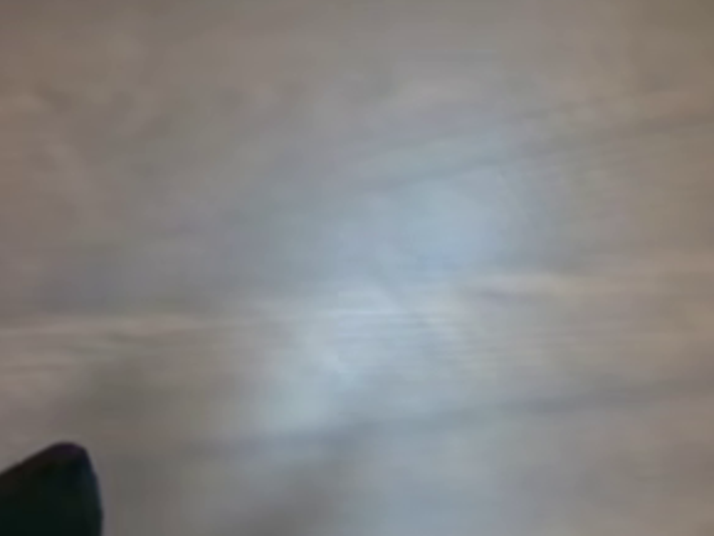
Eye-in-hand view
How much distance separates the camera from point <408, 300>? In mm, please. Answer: 459
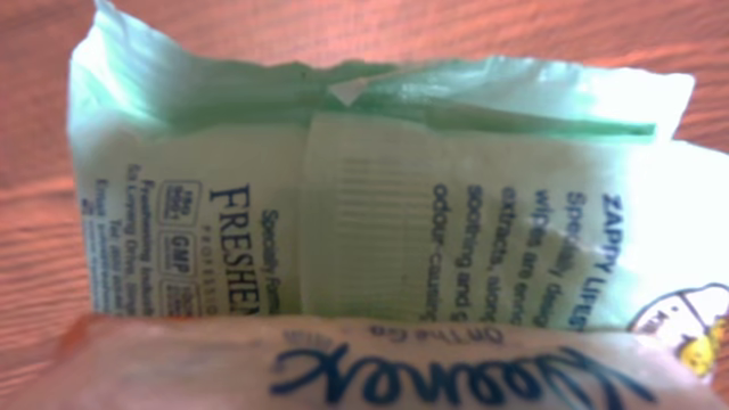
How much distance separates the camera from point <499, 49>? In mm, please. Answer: 185
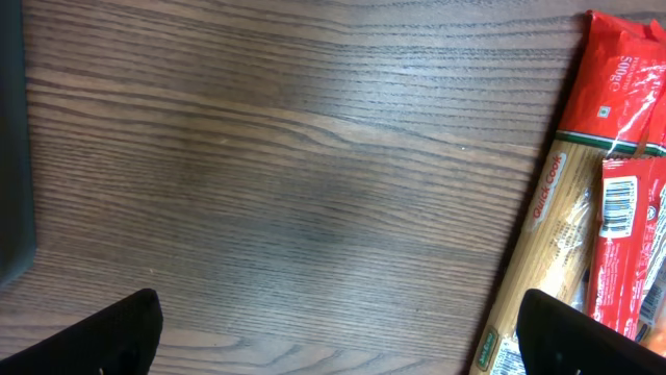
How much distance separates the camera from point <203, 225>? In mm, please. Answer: 217
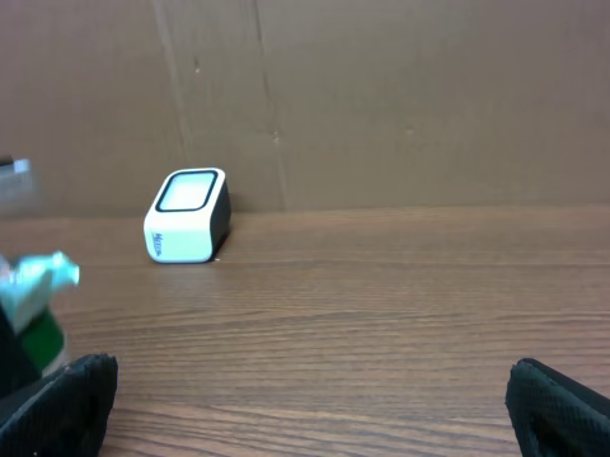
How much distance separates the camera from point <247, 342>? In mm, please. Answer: 383
